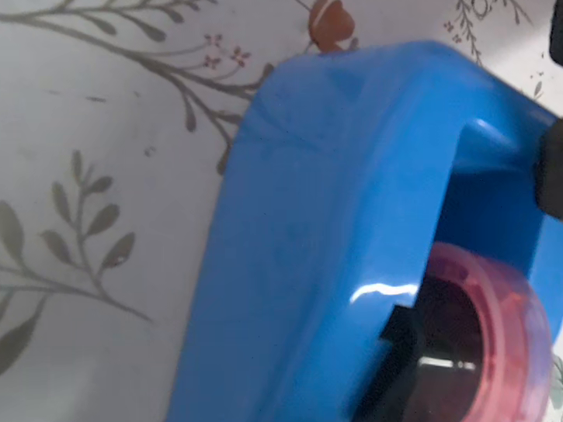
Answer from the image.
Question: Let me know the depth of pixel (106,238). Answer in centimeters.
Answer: 10.5 centimeters

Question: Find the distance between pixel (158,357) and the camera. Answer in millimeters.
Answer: 110 millimeters

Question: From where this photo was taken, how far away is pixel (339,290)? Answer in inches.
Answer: 3.1 inches

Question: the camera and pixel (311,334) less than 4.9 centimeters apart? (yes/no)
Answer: no

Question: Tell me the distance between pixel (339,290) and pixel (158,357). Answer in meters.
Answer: 0.047 meters

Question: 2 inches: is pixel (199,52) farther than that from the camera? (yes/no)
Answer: yes

